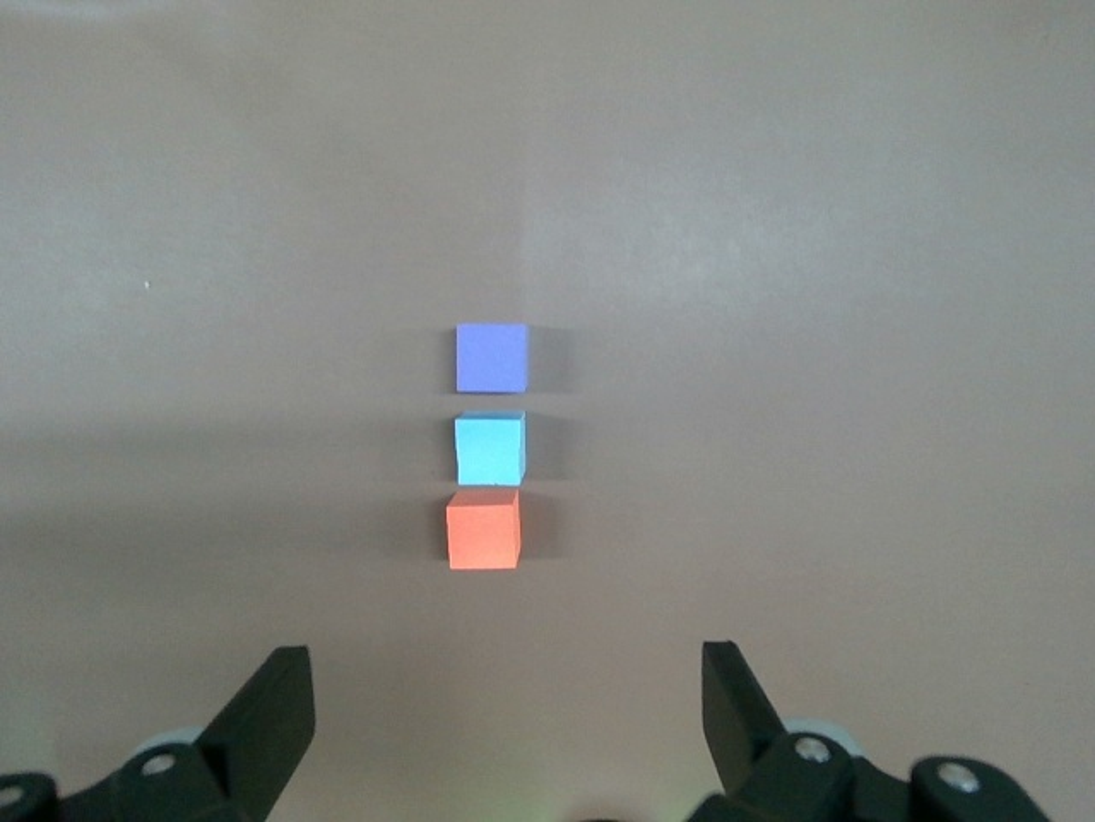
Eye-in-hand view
How far does the camera sit from the blue block located at (488,435)? A rough figure will do. Answer: approximately 24 inches
Is the blue block located at (488,435)'s width under 6.1 inches? True or false? Answer: true
